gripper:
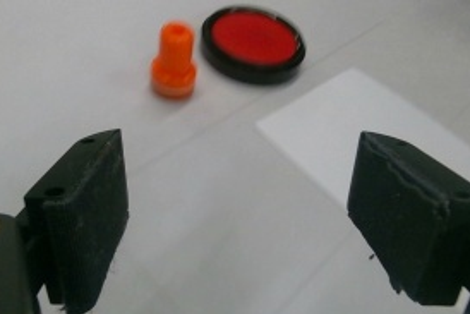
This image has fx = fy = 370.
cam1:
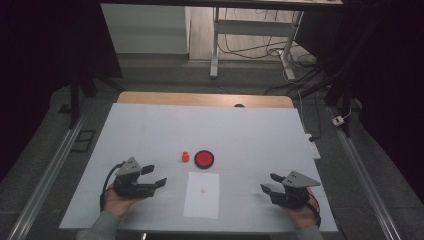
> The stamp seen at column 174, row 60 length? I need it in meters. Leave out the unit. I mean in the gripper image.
0.040
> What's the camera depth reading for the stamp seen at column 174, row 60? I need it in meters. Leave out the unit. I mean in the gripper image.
0.195
